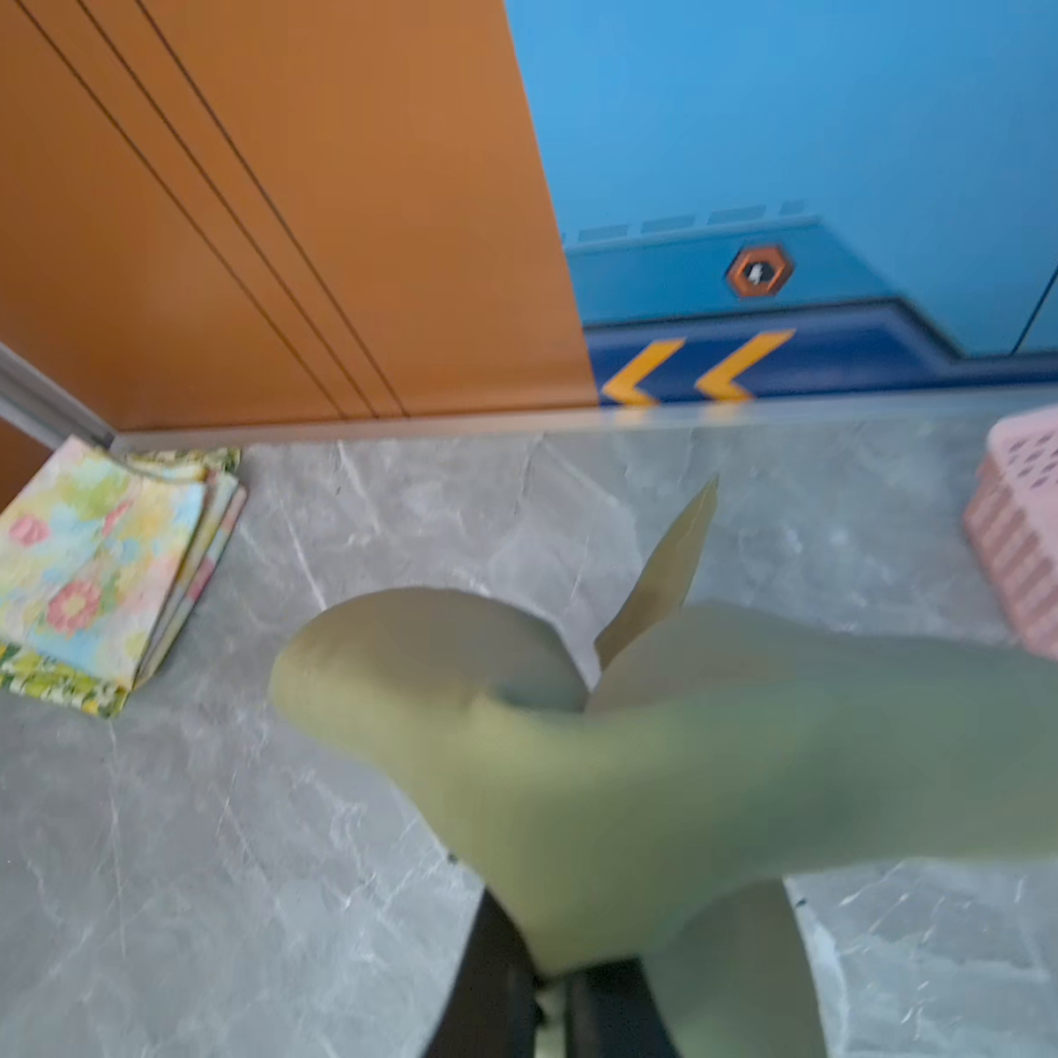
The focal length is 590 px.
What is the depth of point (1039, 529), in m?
0.324
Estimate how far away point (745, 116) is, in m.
0.347
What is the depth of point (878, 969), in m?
0.316
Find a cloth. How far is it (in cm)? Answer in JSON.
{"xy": [62, 578], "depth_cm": 53.8}
